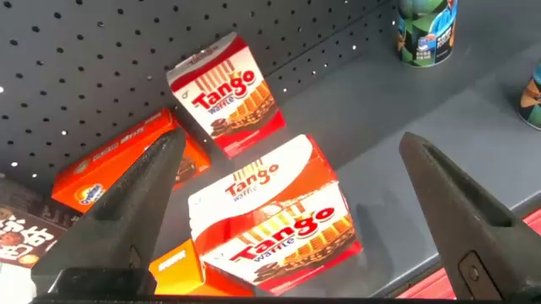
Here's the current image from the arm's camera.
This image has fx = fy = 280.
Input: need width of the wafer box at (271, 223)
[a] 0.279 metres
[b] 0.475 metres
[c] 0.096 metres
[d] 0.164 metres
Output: c
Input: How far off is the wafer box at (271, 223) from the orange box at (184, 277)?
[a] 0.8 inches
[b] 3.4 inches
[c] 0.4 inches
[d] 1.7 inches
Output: b
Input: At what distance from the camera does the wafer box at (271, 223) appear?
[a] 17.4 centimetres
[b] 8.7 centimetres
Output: a
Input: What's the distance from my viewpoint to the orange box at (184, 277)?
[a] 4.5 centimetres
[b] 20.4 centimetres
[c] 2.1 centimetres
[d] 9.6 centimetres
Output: b
